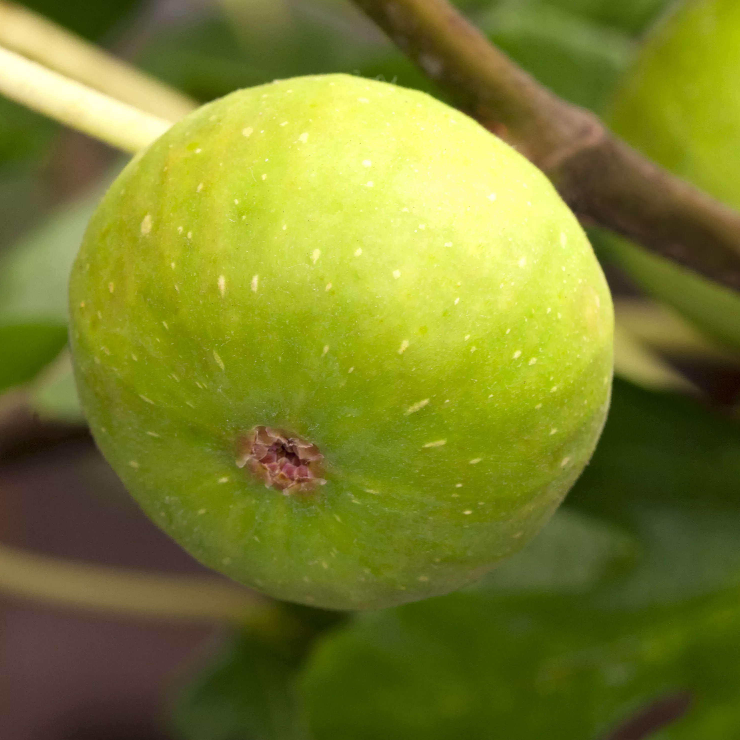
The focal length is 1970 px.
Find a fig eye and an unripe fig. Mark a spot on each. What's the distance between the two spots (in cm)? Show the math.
Fig eye: pixel (281, 459), depth ≈ 16.3 cm
Unripe fig: pixel (339, 339), depth ≈ 15.5 cm
Difference across the image ≈ 1.2 cm
Depth difference = 16.3 - 15.5 = 0.8 cm
Total distance = √(difference across the image² + depth difference²) = √(1.2² + 0.8²) = 1.4 cm
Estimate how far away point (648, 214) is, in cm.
18.7
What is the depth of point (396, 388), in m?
0.16
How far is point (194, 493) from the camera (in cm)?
16.7
